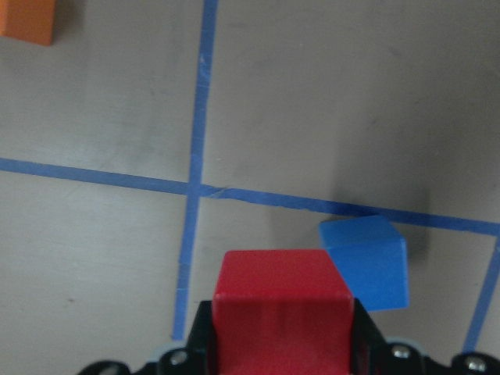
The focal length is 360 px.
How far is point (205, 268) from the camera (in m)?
0.29
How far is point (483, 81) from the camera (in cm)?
24.8
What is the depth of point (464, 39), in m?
0.24
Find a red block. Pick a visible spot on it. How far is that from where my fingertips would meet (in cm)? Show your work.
Where the fingertips would meet: pixel (278, 318), depth ~ 16.0 cm
Red block: pixel (283, 302), depth ~ 12.5 cm
Forward = object depth - fingertip depth = 12.5 - 16.0 = -3.5 cm
Right of the fingertips ~ -0.1 cm
Down from the fingertips ~ -1.8 cm
Total distance = sqrt(forward**2 + right**2 + down**2) = sqrt((-3.5)**2 + (-0.1)**2 + (-1.8)**2) = 3.9 cm
